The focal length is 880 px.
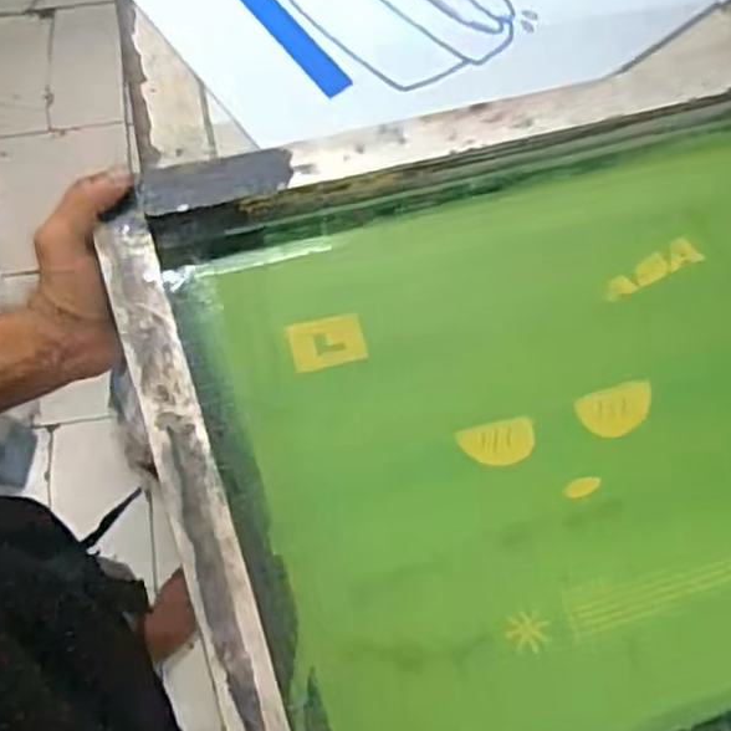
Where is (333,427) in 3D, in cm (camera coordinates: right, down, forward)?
(-2.0, 3.8, 53.8)

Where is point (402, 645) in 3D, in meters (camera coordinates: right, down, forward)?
(0.021, 0.164, 0.507)

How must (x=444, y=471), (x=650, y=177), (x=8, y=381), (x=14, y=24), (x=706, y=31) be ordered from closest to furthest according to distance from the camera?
(x=8, y=381) → (x=444, y=471) → (x=650, y=177) → (x=706, y=31) → (x=14, y=24)

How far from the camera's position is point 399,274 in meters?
0.564

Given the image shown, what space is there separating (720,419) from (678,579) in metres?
0.110

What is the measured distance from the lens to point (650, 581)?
537mm

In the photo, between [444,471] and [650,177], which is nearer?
[444,471]

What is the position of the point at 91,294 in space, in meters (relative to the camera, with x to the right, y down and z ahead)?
(-0.158, -0.040, 0.502)

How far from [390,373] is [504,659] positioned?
7.30 inches

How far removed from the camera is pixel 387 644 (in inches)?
19.92

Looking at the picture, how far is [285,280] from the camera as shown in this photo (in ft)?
1.798

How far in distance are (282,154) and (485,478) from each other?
0.234 metres

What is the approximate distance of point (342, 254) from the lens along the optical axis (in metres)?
0.560

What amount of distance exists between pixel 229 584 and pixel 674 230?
383 mm

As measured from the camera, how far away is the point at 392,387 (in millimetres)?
553

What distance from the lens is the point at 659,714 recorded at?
20.47 inches

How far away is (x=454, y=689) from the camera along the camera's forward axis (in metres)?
0.506

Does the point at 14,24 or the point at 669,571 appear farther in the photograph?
the point at 14,24

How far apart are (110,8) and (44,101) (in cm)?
24.0

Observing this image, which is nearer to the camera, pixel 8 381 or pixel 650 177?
pixel 8 381

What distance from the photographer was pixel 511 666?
514 millimetres

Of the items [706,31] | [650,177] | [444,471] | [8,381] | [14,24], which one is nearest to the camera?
[8,381]

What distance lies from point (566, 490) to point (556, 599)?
0.068 m
